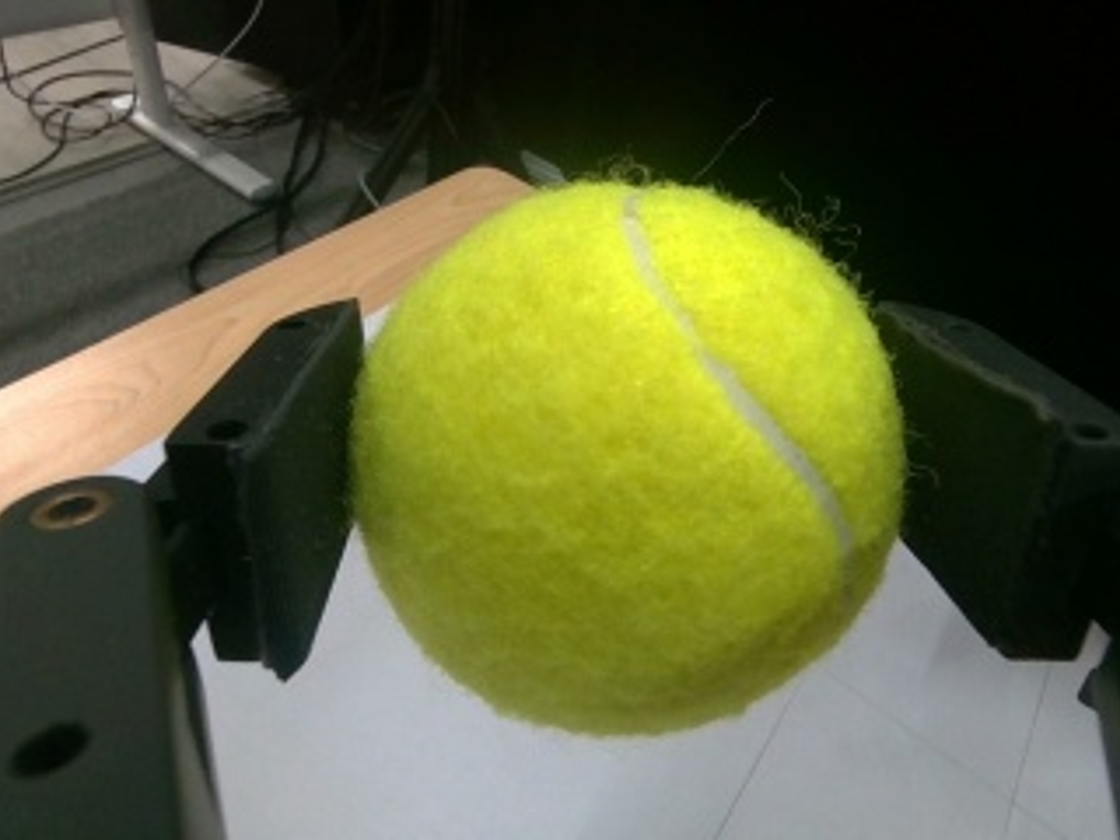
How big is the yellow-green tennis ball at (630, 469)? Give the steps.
Real size ~ 6.4 cm
Edge pixels: (630, 187), (630, 733)
Size in pixels = 733 - 187 = 546 px
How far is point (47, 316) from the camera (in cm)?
133.7
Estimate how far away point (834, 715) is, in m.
0.323
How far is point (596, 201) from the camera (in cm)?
8.8
